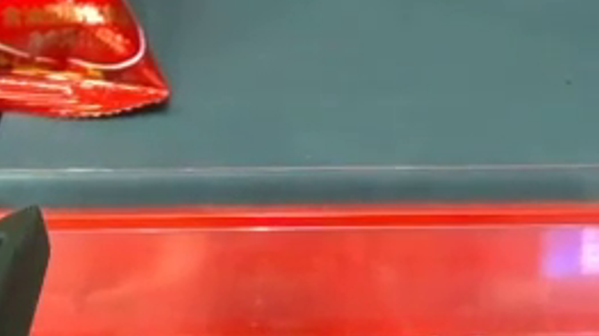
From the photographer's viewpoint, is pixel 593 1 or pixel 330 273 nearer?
pixel 330 273

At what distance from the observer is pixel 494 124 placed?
0.680ft

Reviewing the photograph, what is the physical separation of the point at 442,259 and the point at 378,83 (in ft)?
0.19

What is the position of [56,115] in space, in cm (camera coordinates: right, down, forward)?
(-6.6, -1.4, 20.6)

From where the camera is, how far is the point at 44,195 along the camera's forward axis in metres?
0.19

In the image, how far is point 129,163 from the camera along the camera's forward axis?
19.3cm

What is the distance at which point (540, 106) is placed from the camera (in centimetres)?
21.3

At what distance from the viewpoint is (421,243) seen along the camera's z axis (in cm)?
19.0

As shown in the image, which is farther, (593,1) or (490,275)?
(593,1)

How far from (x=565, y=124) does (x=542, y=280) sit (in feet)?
0.14

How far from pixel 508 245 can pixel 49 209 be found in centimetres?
11.8

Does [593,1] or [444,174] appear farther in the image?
[593,1]

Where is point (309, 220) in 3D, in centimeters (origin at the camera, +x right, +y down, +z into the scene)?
(0.3, 1.4, 18.9)

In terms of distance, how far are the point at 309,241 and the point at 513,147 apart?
0.06 metres

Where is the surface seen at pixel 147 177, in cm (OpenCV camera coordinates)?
(-3.9, 0.3, 19.1)

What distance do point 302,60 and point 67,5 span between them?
69 millimetres

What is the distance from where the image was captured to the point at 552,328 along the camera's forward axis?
0.20 meters

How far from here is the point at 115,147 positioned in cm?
19.9

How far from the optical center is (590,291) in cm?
19.5

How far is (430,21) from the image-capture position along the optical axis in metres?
0.24
